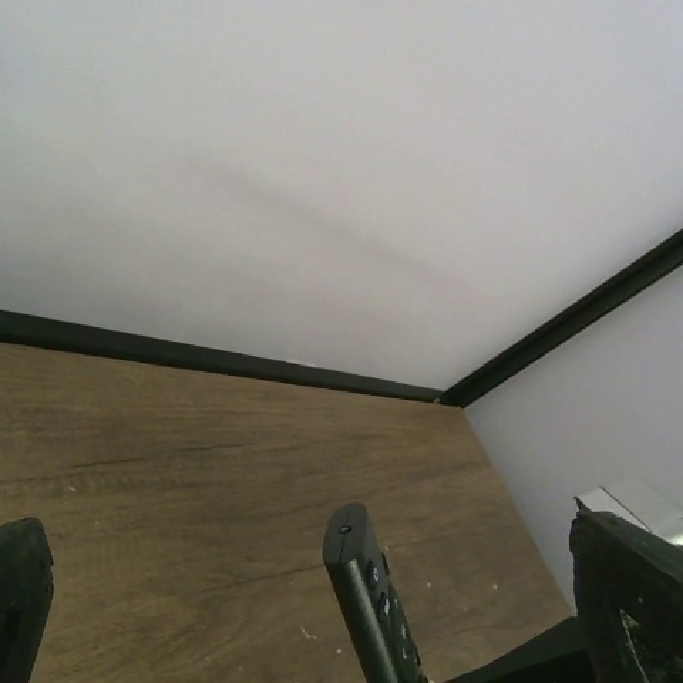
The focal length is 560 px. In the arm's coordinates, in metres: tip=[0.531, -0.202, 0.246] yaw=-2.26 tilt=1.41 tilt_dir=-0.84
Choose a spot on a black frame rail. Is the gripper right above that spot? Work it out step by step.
Black frame rail: pixel (128, 342)
Going straight down, the gripper lands: below the picture
Offset right in the picture ≈ 0.015 m
Offset up in the picture ≈ 0.303 m
Picture right, in the arm's axes = (cos(yaw), sin(yaw)) = (cos(-2.26), sin(-2.26)) = (-0.636, -0.772)
Picture up, in the arm's axes = (-sin(yaw), cos(yaw)) = (0.772, -0.636)
Move = offset right × picture right + offset up × picture up = 0.015 × (-0.636, -0.772) + 0.303 × (0.772, -0.636) = (0.224, -0.204) m
New position = tip + move = (0.531, -0.202) + (0.224, -0.204) = (0.755, -0.406) m
Length of the move = √(0.224² + (-0.204)²) = 0.303 m
Lined up (within 0.02 m)? 0.303 ≥ 0.02, so no
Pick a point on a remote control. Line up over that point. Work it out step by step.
Remote control: pixel (372, 605)
Going straight down, the gripper lands: below the picture
Offset right in the picture ≈ 0.065 m
Offset up in the picture ≈ 0.029 m
Picture right, in the arm's axes = (cos(yaw), sin(yaw)) = (cos(-2.26), sin(-2.26)) = (-0.636, -0.772)
Picture up, in the arm's axes = (-sin(yaw), cos(yaw)) = (0.772, -0.636)
Move = offset right × picture right + offset up × picture up = 0.065 × (-0.636, -0.772) + 0.029 × (0.772, -0.636) = (-0.019, -0.069) m
New position = tip + move = (0.531, -0.202) + (-0.019, -0.069) = (0.512, -0.271) m
Length of the move = √((-0.019)² + (-0.069)²) = 0.072 m
Lined up to begin with (within 0.02 m)? 0.072 ≥ 0.02, so no
